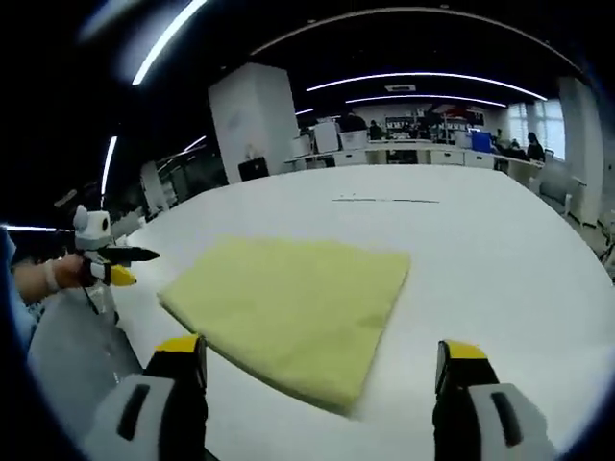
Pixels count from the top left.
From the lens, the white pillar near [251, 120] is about 246.9cm away.
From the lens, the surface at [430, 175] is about 64.9cm away.
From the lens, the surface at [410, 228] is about 32.8cm away.
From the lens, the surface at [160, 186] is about 440.1cm away.
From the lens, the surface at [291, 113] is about 302.3cm away.
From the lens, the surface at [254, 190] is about 91.7cm away.
